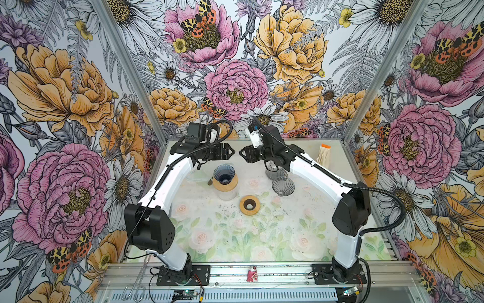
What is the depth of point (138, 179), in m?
0.995
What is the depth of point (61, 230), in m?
0.581
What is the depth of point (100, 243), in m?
0.735
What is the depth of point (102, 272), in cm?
74.9
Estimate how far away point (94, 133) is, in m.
0.709
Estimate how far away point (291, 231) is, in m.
0.869
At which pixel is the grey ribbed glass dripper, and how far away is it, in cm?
(283, 186), 97.6 cm
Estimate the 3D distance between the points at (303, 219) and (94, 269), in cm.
86.3
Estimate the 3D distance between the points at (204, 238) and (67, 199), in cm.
50.3
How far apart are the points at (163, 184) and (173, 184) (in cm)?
2.6
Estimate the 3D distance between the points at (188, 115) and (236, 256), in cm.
80.7
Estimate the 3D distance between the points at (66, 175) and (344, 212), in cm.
82.5
